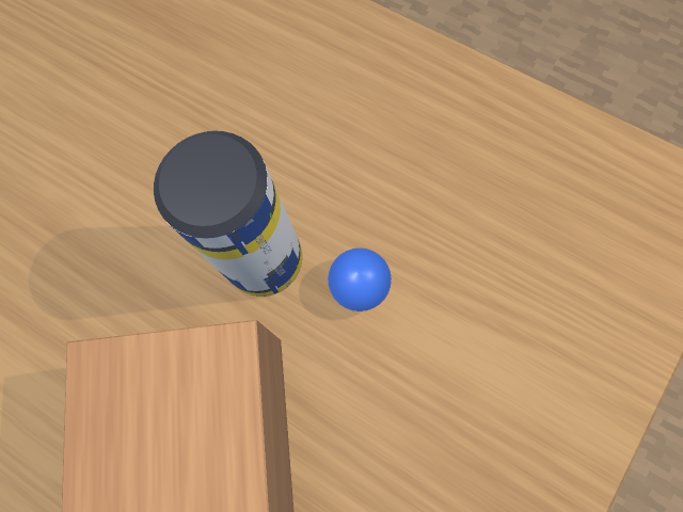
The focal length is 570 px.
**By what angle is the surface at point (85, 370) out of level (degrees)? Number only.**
0

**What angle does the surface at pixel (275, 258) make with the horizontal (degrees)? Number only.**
90

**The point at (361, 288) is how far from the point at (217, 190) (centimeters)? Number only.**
11.7

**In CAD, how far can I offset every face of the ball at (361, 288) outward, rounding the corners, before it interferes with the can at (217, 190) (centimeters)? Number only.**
2.2

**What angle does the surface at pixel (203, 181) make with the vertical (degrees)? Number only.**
90

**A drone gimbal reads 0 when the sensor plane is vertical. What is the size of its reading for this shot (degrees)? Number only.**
73

